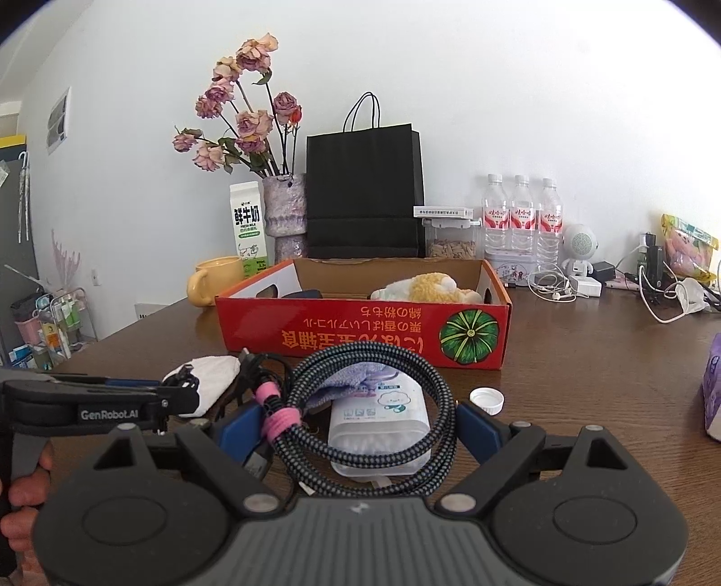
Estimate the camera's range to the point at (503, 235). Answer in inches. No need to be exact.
26 in.
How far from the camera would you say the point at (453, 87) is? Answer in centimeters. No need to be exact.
61 cm.
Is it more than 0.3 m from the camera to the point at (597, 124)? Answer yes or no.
Yes.
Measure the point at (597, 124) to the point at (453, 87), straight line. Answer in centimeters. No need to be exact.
35 cm.
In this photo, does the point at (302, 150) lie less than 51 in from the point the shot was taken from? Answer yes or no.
Yes.
